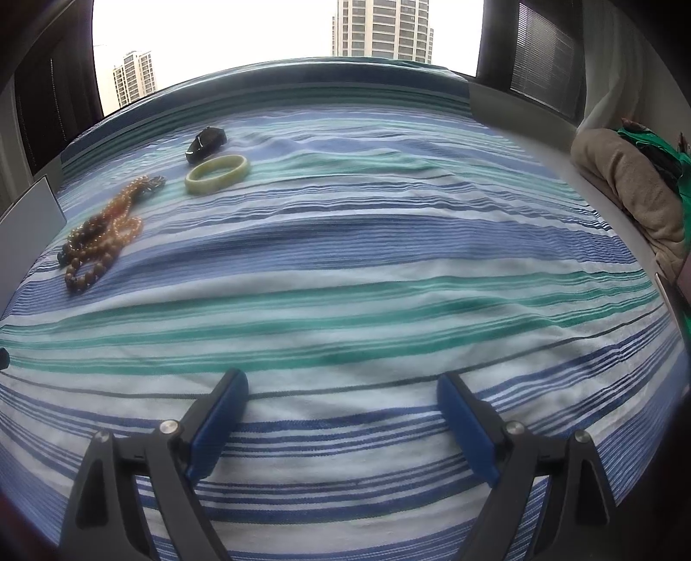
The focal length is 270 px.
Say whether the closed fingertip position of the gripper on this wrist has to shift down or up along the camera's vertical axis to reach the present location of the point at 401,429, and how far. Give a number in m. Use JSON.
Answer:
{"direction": "down", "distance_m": 0.020}

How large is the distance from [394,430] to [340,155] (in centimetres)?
28.0

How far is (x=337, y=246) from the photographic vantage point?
17.4cm

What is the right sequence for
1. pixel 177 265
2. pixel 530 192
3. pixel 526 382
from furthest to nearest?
pixel 530 192 > pixel 177 265 > pixel 526 382

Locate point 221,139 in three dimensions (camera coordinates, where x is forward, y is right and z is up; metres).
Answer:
(0.311, -0.178, 0.233)

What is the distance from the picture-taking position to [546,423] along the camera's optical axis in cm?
9.5

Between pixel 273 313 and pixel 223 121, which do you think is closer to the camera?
pixel 273 313

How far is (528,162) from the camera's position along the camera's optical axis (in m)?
0.34

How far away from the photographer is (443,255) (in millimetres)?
170

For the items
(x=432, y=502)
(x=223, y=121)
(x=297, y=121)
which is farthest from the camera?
(x=223, y=121)

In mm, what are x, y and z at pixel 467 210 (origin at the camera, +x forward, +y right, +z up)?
(212, 113, 78)

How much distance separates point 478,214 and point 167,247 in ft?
0.88

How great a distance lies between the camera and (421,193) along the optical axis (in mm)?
225

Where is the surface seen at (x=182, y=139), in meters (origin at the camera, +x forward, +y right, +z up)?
(0.406, -0.333, 0.329)

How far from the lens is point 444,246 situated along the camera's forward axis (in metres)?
0.18

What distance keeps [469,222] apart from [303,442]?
20.2 cm

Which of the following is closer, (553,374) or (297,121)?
(553,374)

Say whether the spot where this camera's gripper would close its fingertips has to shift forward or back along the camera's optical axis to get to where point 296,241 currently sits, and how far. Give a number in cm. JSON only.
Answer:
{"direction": "forward", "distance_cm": 4.8}

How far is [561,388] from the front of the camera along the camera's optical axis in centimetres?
10.6

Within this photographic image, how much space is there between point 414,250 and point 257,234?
111 millimetres

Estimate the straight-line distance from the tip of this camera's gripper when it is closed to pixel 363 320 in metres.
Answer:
0.03

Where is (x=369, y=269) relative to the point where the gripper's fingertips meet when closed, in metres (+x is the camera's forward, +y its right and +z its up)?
(0.032, 0.016, 0.053)

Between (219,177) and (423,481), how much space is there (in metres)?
0.29

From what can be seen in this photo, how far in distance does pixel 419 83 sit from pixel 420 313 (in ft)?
2.19

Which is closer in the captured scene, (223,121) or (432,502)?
(432,502)

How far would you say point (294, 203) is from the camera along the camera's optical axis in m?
0.21
